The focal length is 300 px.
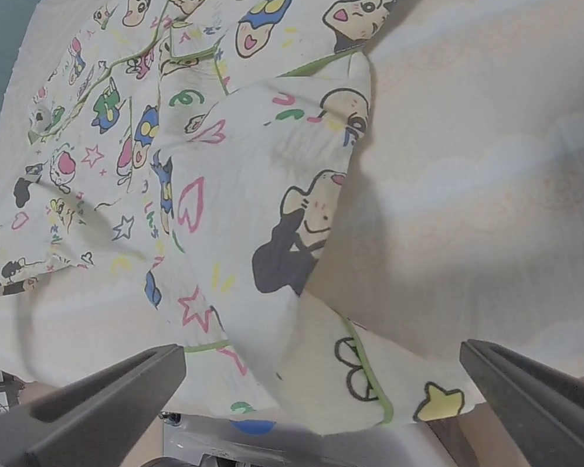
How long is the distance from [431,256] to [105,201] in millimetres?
247

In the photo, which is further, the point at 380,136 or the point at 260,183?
the point at 380,136

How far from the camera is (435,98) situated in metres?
0.12

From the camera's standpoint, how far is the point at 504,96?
0.10 m

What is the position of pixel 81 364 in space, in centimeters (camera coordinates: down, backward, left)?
(12.7, -24.8, 19.8)

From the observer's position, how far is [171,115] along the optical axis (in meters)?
0.18

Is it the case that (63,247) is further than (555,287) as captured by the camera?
Yes

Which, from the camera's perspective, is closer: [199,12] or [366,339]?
[366,339]

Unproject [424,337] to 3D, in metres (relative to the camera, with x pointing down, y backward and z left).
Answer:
(0.042, -0.113, -0.052)

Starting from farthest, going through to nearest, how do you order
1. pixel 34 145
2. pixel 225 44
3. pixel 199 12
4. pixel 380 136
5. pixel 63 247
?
pixel 34 145
pixel 63 247
pixel 199 12
pixel 225 44
pixel 380 136

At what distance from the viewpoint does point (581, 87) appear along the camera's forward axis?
84 millimetres

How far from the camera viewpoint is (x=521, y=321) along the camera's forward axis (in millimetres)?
97

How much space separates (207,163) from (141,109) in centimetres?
15.9

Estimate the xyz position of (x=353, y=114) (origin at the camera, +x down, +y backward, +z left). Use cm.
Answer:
(-5.4, -13.0, -2.8)

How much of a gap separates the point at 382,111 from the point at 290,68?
0.06 m

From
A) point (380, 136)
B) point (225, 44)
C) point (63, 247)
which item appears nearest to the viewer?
point (380, 136)

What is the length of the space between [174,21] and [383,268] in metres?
0.26

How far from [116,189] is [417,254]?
22.8 centimetres

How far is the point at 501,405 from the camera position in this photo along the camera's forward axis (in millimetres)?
65

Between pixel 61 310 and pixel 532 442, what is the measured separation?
0.34 m

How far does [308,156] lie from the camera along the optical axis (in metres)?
0.11

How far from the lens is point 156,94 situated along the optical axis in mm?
217

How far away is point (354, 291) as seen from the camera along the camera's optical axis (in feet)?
0.43
